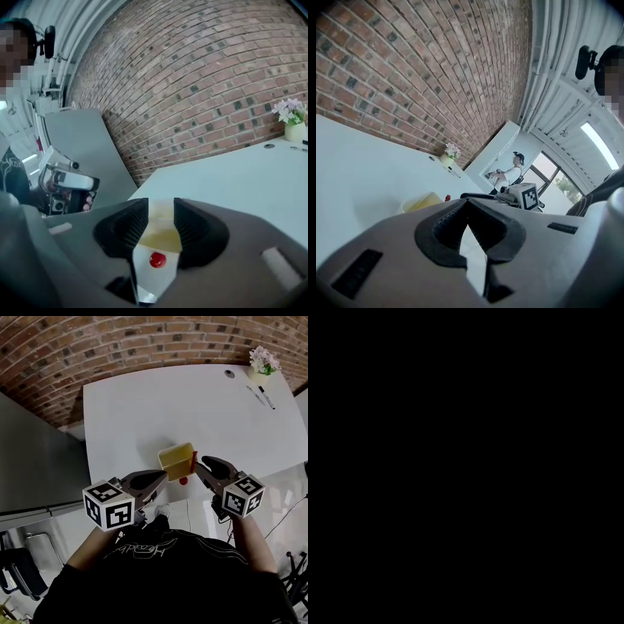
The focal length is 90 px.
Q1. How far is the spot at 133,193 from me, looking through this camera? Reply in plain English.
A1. The depth is 84.9 cm.

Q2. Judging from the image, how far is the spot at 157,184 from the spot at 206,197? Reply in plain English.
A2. Looks like 28.6 cm.

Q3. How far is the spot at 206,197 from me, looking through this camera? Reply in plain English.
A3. 27.0 cm.

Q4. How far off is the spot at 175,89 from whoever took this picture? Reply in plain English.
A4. Estimated at 45.7 cm.

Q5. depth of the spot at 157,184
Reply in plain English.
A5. Close to 50.4 cm.

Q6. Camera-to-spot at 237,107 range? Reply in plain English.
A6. Close to 33.2 cm.

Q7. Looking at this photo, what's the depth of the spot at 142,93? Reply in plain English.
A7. Roughly 56.4 cm.

